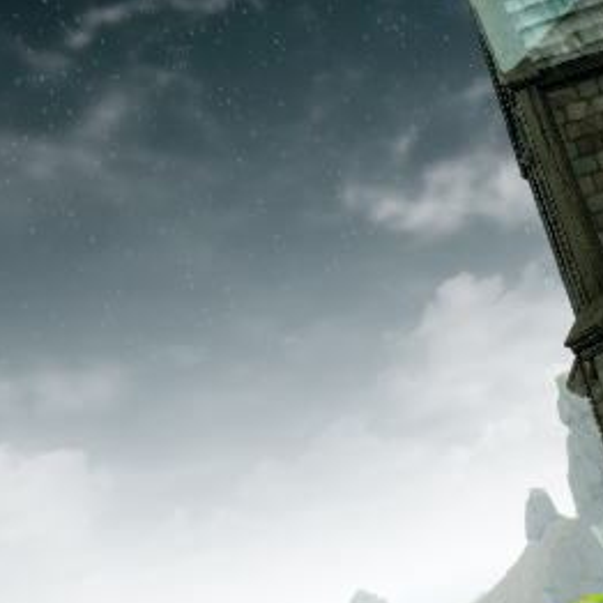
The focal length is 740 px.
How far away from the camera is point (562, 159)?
45.4 feet

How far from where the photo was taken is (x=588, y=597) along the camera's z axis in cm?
3697

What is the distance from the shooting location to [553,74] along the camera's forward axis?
47.2 feet

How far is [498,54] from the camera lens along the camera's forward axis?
15689mm

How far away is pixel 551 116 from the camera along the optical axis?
47.0 ft

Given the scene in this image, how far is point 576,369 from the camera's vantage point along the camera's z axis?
16.3 meters

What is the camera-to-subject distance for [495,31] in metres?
16.2
